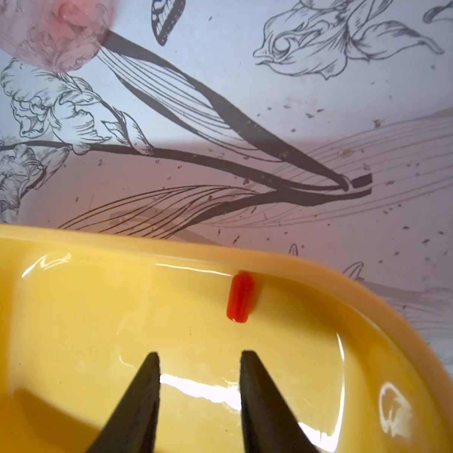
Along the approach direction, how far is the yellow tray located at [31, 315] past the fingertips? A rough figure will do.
~3 in.
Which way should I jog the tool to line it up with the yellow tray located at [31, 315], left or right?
Left.
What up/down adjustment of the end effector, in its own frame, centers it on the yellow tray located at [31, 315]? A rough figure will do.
Down 2 in.
